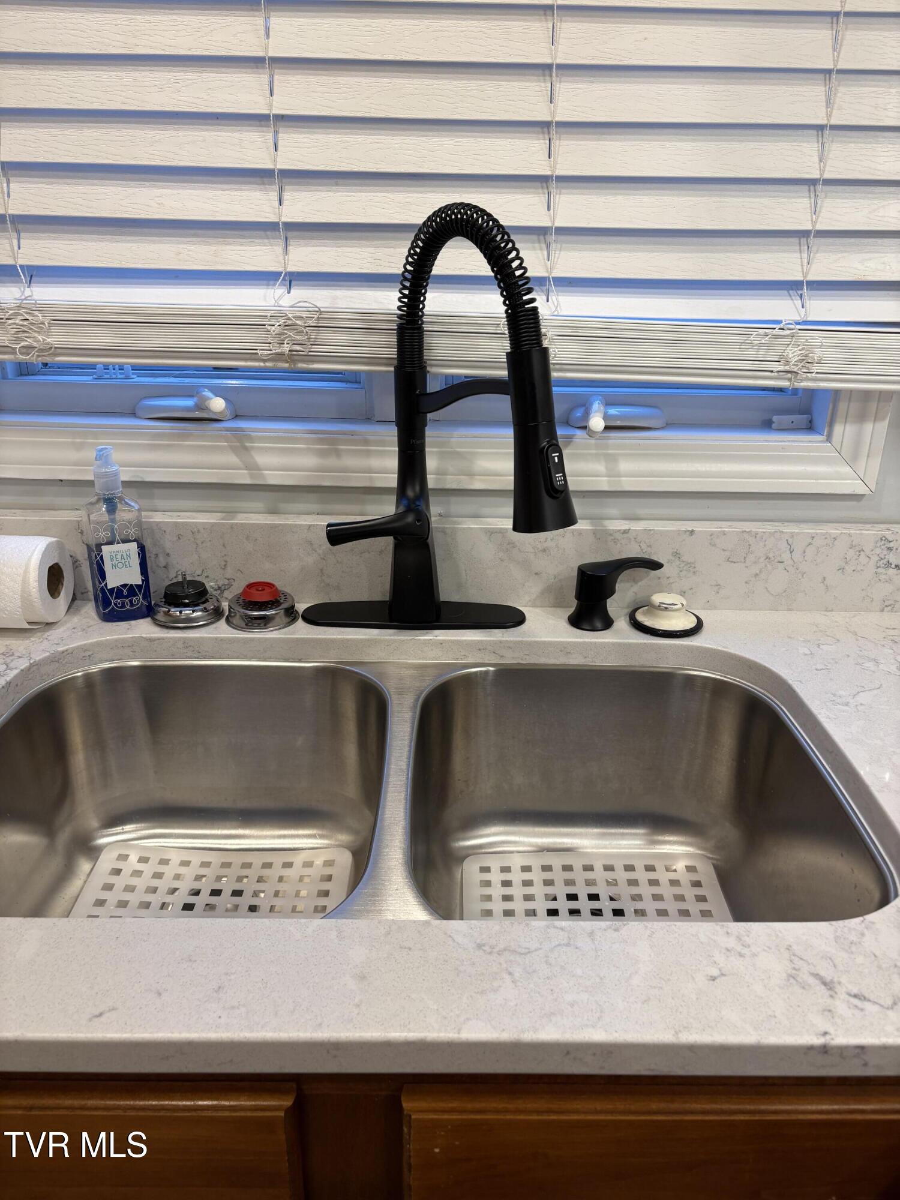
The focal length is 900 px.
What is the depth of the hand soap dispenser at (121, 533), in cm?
102.1
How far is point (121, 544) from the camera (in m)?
1.000
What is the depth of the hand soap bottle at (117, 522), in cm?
102.1
